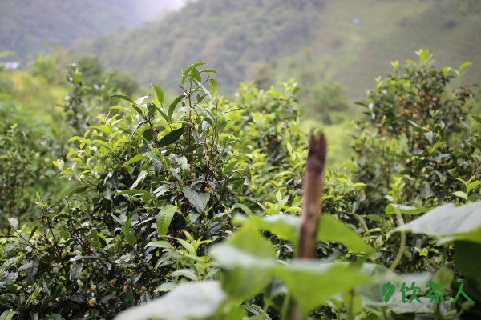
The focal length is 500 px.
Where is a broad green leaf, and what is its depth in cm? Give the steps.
Location: (324, 230)
Edges: (236, 218), (372, 248)
Size in pixels = √((372 − 236)² + (248 − 218)²) = 139 px
Actual size ≈ 20.0 cm
Depth = focal length × actual size ÷ size in pixels = 500 × 20.0 ÷ 139 = 71.9 cm
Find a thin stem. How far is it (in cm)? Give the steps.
Location: (401, 245)
Edges: (394, 269), (402, 215)
Size in pixels = √((402 − 394)² + (269 − 215)²) = 55 px
Actual size ≈ 9.6 cm
Depth = focal length × actual size ÷ size in pixels = 500 × 9.6 ÷ 55 = 87.3 cm
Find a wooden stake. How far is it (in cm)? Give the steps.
Location: (312, 198)
Edges: (305, 258), (321, 134)
Size in pixels = √((321 − 305)² + (258 − 134)²) = 125 px
Actual size ≈ 15.1 cm
Depth = focal length × actual size ÷ size in pixels = 500 × 15.1 ÷ 125 = 60.4 cm
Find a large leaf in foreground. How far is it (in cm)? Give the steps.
Location: (319, 281)
Edges: (282, 282), (369, 277)
Size in pixels = √((369 − 282)² + (282 − 277)²) = 87 px
Actual size ≈ 10.4 cm
Depth = focal length × actual size ÷ size in pixels = 500 × 10.4 ÷ 87 = 59.8 cm
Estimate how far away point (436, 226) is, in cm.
81.3
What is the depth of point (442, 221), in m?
0.82
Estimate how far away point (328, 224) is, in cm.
70.3
